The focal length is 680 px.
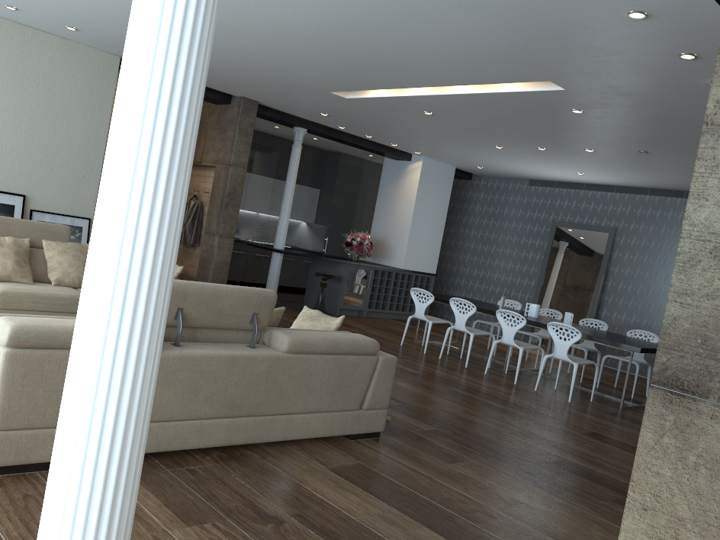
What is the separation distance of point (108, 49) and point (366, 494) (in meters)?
6.49

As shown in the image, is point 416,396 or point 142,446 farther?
point 416,396

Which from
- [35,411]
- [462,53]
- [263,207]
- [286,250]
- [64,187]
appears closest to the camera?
[35,411]

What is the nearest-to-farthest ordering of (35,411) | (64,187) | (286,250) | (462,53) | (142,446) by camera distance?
(142,446)
(35,411)
(462,53)
(64,187)
(286,250)

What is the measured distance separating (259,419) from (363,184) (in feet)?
35.0

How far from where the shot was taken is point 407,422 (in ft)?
17.5

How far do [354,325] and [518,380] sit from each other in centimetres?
307

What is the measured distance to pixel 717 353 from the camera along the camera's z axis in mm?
2481

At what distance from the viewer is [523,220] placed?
12597 mm

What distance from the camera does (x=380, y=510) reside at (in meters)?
3.48

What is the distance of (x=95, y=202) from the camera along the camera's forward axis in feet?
27.2

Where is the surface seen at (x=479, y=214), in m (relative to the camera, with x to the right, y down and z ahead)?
(2.35, -1.09, 13.34)

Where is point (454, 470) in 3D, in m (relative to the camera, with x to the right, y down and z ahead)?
(0.61, 1.29, 4.34)

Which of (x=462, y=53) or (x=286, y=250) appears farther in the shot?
(x=286, y=250)

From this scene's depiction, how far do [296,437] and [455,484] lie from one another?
101 centimetres

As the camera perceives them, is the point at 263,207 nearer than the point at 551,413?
No

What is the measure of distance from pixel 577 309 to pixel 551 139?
4.03 meters

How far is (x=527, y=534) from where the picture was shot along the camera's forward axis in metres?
3.53

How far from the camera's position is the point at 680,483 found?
2528 millimetres

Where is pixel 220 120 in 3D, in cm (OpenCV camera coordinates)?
(-202, -218, 980)

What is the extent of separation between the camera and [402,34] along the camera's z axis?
17.5 feet

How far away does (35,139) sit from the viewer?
771cm

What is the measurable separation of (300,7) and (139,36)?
414 cm
